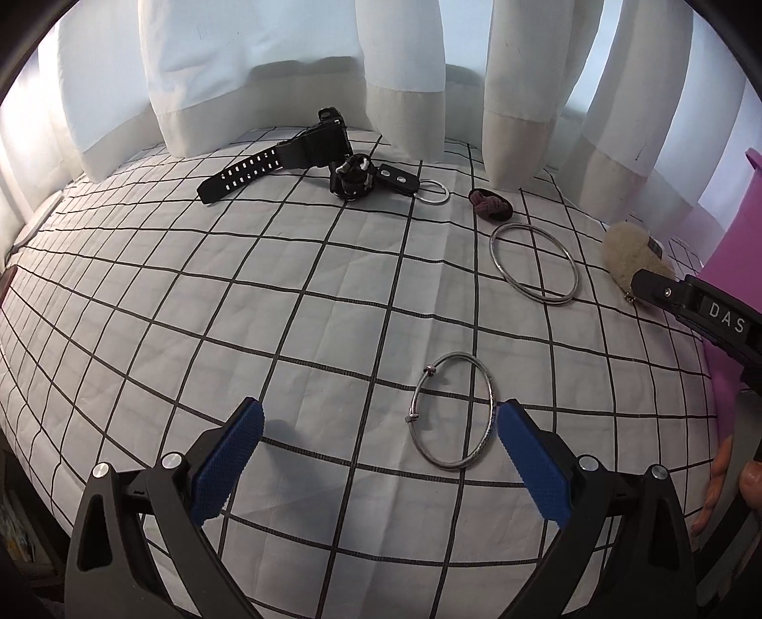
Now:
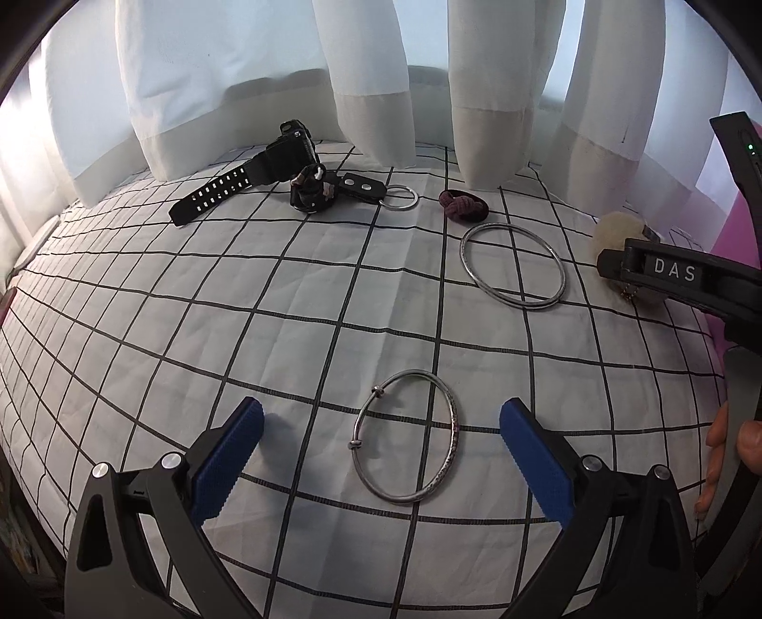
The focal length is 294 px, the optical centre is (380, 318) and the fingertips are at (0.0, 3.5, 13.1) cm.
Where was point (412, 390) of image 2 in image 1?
[456, 370]
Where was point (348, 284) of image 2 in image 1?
[394, 272]
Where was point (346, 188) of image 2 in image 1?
[383, 179]
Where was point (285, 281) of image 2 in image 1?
[331, 265]
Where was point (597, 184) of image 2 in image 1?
[609, 195]
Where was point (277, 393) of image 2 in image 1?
[335, 369]
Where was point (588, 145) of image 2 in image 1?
[604, 159]
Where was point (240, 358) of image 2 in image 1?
[292, 337]
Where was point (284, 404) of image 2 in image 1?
[341, 381]
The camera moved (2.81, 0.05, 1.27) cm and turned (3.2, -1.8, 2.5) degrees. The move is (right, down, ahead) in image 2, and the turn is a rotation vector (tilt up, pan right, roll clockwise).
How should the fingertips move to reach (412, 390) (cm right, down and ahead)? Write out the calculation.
Same point in image 1: (456, 370)
Lens distortion: small
Without the rotation = (456, 370) rotated by (-3.2, 1.8, -2.5) degrees = (469, 384)
Disparity in x = 469 - 412 = 57 px
Pixels from centre = 469 - 380 = 89 px
Depth = (focal length * move right - pixels from centre * move ahead) / disparity = (294 * 2.81 - 89 * 1.27) / 57 = (826.14 - 113.03) / 57 = 713.11 / 57 = 12.5 cm
Right of the camera = (x - centre x) * depth / focal length = (412 - 380) * 12.5 / 294 = 1.4 cm
Down from the camera = (y - centre y) * depth / focal length = (390 - 318) * 12.5 / 294 = 3.1 cm
Offset = (right, down, depth) - fingertips = (1.4, 3.1, 12.5) - (0.0, 3.5, 13.1) = (1.4, -0.4, -0.6) cm
If I closed now, would that point be between the fingertips? yes
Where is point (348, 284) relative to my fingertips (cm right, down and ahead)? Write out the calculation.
Same point in image 1: (394, 272)
Lens distortion: small
Without the rotation = (394, 272) rotated by (-3.2, 1.8, -2.5) degrees = (401, 288)
Disparity in x = 401 - 348 = 53 px
Pixels from centre = 401 - 380 = 21 px
Depth = (focal length * move right - pixels from centre * move ahead) / disparity = (294 * 2.81 - 21 * 1.27) / 53 = (826.14 - 26.67) / 53 = 799.47 / 53 = 15.1 cm
Right of the camera = (x - centre x) * depth / focal length = (348 - 380) * 15.1 / 294 = -1.6 cm
Down from the camera = (y - centre y) * depth / focal length = (284 - 318) * 15.1 / 294 = -1.7 cm
Offset = (right, down, depth) - fingertips = (-1.6, -1.7, 15.1) - (0.0, 3.5, 13.1) = (-1.6, -5.2, 2.0) cm
If I closed now, would that point be between the fingertips? no
